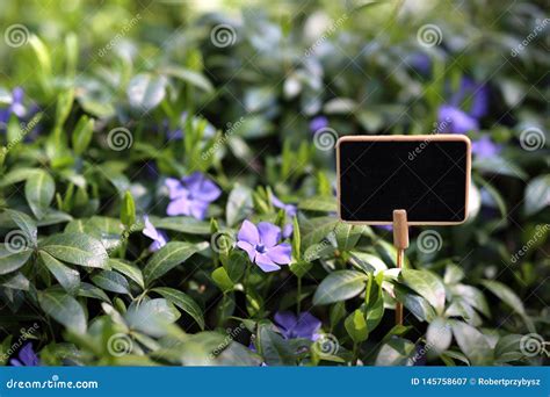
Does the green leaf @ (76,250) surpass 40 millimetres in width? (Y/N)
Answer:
N
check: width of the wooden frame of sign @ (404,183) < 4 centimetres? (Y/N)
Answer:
N
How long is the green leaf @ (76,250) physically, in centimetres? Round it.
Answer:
approx. 4 centimetres
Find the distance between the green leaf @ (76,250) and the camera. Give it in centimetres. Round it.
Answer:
approx. 60 centimetres
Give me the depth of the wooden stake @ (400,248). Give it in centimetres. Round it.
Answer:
approx. 61 centimetres
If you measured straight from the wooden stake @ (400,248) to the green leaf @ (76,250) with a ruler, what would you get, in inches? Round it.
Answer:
approx. 7 inches
